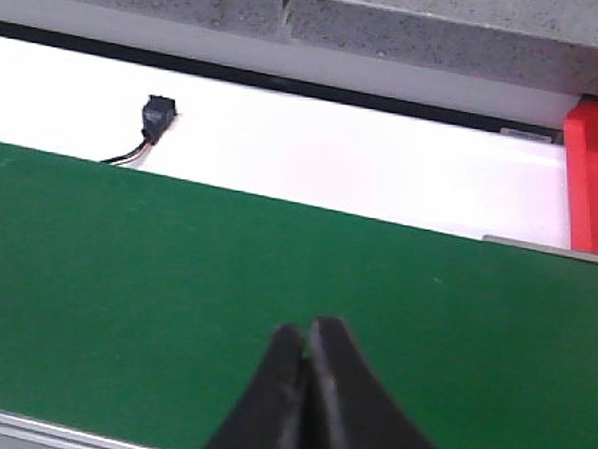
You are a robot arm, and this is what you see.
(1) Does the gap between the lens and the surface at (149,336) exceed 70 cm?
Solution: No.
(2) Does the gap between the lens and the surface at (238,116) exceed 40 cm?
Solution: Yes.
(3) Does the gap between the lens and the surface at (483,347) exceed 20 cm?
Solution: Yes.
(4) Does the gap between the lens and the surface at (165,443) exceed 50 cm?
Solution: No.
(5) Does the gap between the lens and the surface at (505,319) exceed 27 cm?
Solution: Yes.
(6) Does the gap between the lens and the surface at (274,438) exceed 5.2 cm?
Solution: Yes.
